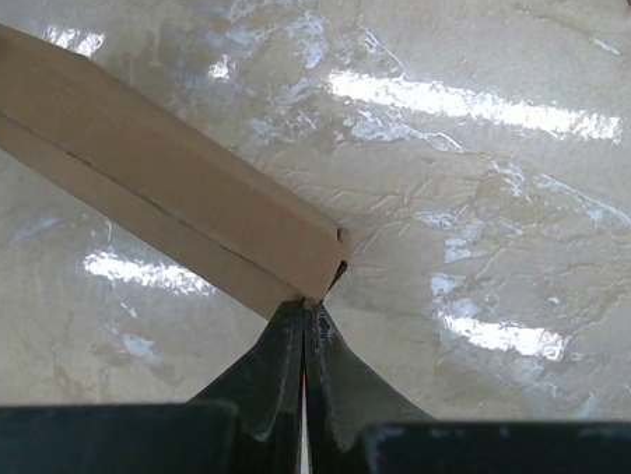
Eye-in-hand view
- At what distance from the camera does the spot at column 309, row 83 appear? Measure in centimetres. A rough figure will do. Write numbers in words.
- twenty-two centimetres
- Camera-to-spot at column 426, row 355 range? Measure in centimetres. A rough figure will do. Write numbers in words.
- twenty-three centimetres
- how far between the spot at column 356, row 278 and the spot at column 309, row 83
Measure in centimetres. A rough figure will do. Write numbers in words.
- eight centimetres
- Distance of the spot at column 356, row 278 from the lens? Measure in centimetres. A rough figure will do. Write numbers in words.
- twenty-three centimetres
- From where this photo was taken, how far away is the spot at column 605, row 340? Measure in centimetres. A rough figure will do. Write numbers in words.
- twenty-three centimetres
